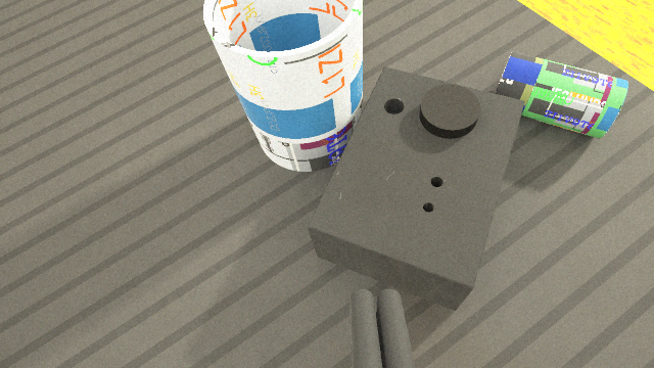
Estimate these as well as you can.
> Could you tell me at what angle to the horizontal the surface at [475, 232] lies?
0°
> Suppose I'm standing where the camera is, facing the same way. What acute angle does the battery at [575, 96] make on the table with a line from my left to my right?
26°
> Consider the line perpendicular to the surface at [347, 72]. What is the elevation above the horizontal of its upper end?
1°
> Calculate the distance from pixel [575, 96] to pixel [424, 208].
10.9 cm
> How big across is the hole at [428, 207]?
0.5 cm
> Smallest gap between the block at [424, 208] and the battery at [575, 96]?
1.7 cm
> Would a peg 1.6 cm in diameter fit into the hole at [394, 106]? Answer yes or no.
no
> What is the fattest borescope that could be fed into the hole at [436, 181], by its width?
0.5 cm
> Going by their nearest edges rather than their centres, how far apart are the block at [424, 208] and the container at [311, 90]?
0.5 cm
